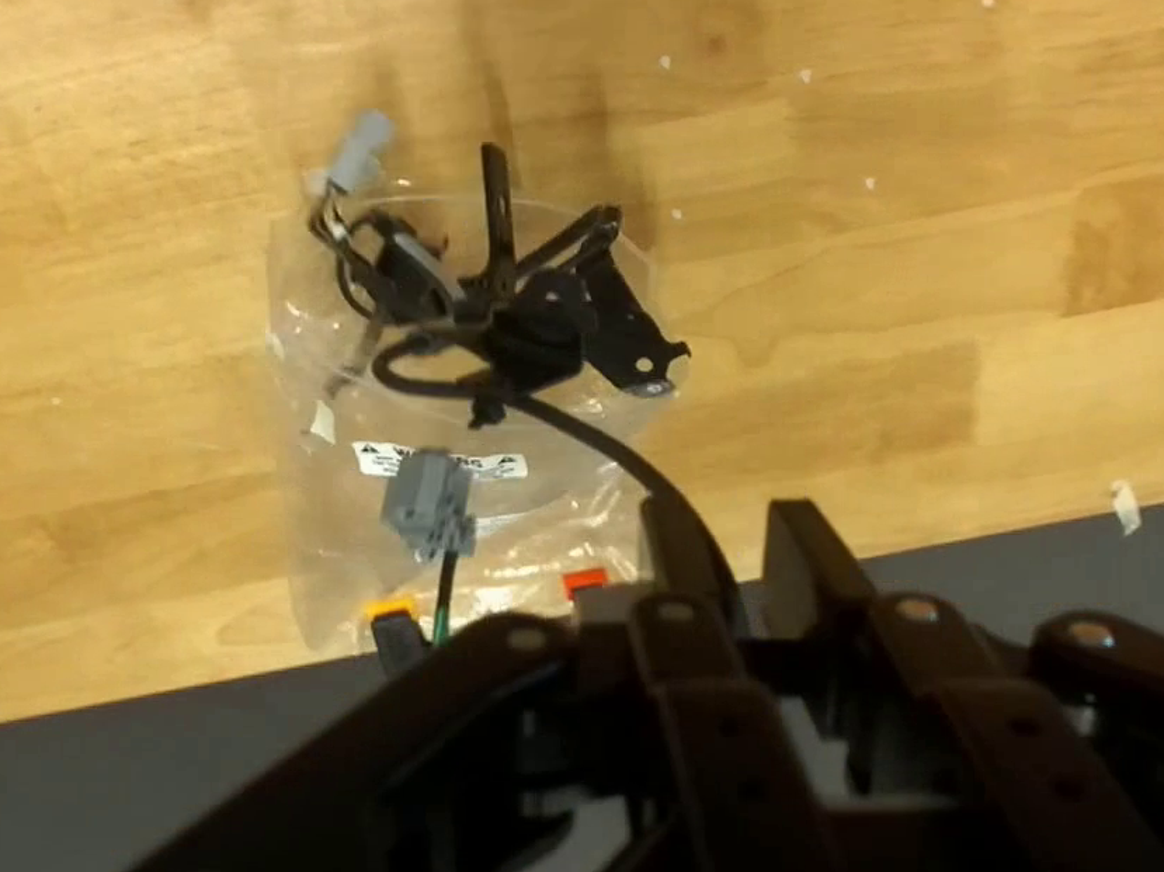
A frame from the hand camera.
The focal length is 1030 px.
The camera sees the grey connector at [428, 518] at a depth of 0.615 meters.
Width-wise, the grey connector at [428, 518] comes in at 0.050 meters.
